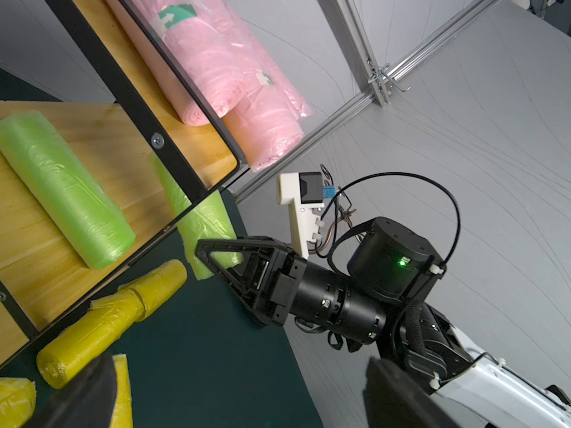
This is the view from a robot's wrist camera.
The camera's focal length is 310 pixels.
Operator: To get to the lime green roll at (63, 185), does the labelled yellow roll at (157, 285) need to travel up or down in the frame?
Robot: Up.
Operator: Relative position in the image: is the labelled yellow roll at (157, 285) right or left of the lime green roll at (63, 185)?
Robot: Right.
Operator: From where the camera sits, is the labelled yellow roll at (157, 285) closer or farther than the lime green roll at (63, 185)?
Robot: Farther.
